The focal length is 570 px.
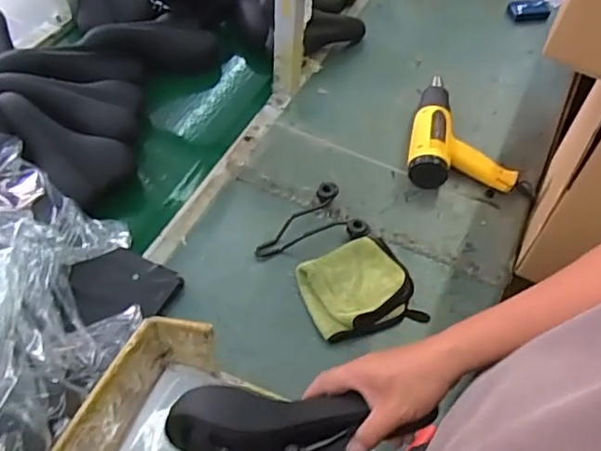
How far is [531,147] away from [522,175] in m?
0.074

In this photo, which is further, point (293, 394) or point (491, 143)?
point (491, 143)

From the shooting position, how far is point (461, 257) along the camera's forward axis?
3.049ft

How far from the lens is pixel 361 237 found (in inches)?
36.10

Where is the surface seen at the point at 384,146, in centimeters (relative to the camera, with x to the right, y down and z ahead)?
(16.1, -15.1, 109.6)

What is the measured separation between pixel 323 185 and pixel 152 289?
32.6 cm

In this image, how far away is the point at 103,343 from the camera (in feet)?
2.418

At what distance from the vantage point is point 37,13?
136.9 centimetres

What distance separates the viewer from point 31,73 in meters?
1.026

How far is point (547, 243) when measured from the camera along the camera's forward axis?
2.721 ft

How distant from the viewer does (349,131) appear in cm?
110.4

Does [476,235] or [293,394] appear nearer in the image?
[293,394]

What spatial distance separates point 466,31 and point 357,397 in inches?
39.88

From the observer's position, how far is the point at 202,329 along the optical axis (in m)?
0.606

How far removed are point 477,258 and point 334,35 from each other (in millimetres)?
585

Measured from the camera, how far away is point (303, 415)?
0.551 m

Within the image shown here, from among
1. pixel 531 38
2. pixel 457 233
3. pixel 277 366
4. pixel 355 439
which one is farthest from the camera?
pixel 531 38

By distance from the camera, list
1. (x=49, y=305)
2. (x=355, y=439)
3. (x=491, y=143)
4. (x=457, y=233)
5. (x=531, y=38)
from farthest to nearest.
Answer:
(x=531, y=38) > (x=491, y=143) > (x=457, y=233) > (x=49, y=305) > (x=355, y=439)

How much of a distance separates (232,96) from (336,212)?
18.00 inches

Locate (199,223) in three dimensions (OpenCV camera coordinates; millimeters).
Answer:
(-167, -4, 953)

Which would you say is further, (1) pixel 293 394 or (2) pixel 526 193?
(2) pixel 526 193

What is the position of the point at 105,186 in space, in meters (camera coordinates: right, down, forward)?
(-0.338, -0.067, 0.998)

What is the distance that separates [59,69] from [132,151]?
0.247 meters
